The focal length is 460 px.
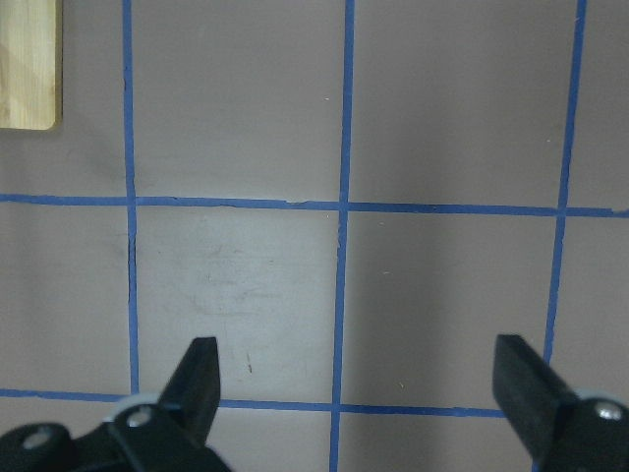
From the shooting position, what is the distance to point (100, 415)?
0.555 metres

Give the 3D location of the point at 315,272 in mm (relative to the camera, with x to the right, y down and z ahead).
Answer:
(-7, 44, 525)

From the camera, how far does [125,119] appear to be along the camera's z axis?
51.0cm

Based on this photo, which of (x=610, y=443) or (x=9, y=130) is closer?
(x=610, y=443)

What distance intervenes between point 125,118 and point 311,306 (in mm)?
296

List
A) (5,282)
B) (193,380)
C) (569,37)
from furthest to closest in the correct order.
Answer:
(5,282) → (569,37) → (193,380)

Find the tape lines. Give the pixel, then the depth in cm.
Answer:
[343, 206], 51.4 cm

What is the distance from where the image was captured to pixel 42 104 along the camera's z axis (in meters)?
0.504

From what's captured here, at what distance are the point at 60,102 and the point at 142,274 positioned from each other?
0.210 meters

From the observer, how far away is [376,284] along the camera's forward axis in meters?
0.524

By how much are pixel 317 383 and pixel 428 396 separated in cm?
13.1

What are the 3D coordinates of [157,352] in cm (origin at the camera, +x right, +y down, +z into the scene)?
(-19.4, 14.0, 54.3)

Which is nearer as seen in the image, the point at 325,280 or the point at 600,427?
the point at 600,427

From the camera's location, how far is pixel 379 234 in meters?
0.517

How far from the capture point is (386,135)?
50.3cm

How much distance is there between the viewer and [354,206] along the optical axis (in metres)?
0.514

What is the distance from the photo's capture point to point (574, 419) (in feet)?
0.322

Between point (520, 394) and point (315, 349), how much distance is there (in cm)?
42.6
